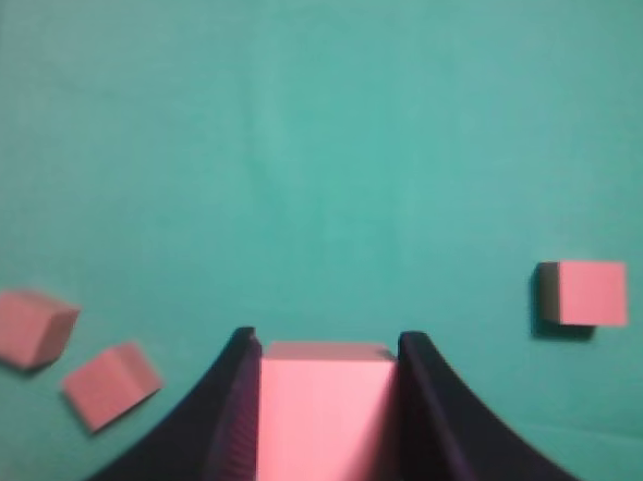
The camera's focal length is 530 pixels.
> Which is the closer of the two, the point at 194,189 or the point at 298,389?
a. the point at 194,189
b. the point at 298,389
b
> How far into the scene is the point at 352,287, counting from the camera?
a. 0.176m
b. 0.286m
b
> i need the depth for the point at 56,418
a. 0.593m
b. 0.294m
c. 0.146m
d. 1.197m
b
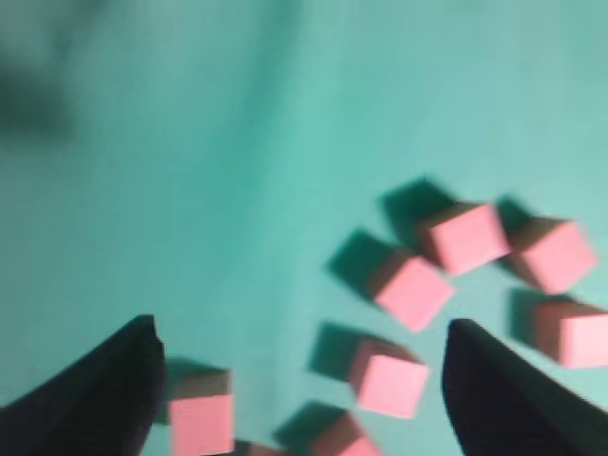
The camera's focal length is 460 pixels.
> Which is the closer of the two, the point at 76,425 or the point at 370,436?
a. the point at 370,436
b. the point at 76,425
b
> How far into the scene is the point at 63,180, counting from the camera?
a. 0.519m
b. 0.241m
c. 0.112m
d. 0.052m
b
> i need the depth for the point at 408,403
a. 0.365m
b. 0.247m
b
